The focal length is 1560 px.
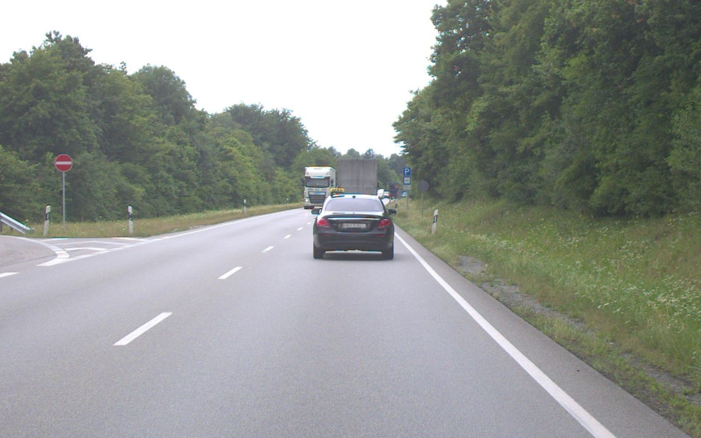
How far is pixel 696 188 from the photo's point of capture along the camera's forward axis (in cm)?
3011

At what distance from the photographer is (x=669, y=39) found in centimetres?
3524

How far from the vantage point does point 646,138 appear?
3675 centimetres

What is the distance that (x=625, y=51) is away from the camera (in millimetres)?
39130

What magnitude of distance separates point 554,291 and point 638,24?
14.8 metres

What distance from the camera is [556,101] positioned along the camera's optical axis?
175 feet

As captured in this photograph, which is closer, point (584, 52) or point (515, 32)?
point (584, 52)

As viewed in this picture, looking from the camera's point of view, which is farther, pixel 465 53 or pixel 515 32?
pixel 465 53

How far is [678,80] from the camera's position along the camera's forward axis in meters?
33.9

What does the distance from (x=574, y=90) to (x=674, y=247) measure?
2177 cm

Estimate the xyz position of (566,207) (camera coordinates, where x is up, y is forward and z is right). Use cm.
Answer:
(39, 5227, 722)

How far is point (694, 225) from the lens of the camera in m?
30.8

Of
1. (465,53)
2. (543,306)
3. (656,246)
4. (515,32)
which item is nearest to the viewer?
(543,306)

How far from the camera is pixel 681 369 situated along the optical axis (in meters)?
13.4

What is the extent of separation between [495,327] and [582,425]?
6991 mm

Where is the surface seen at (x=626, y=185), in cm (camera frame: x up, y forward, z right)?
(82, 3812, 672)

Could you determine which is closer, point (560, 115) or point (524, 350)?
point (524, 350)

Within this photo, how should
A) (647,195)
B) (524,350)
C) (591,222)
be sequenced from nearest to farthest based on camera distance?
(524,350), (647,195), (591,222)

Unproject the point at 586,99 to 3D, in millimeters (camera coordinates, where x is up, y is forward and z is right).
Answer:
(3564, 46968, 7086)

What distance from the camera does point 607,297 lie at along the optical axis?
20737 mm

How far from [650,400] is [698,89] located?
2259 centimetres

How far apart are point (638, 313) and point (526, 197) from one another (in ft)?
156

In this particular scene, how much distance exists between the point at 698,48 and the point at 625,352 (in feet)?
65.0
